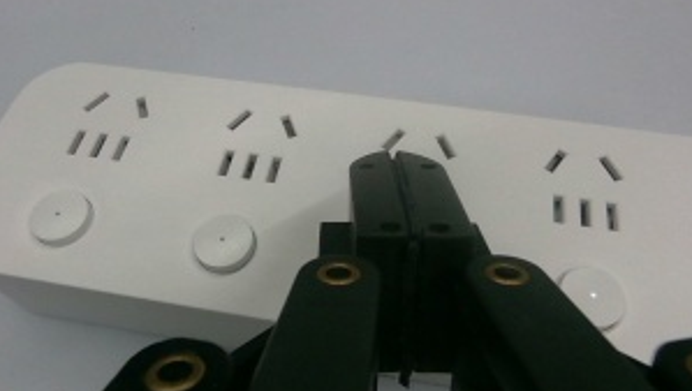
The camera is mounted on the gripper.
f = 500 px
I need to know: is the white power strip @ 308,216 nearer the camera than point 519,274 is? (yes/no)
No.
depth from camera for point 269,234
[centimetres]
12
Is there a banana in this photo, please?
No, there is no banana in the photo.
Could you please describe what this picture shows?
A black gripper with its jaws closed is in front of a white power strip with several outlets and round buttons, resting on a plain pale surface.
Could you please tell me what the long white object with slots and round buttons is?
A power strip
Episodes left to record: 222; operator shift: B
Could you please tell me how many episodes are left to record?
222 episodes
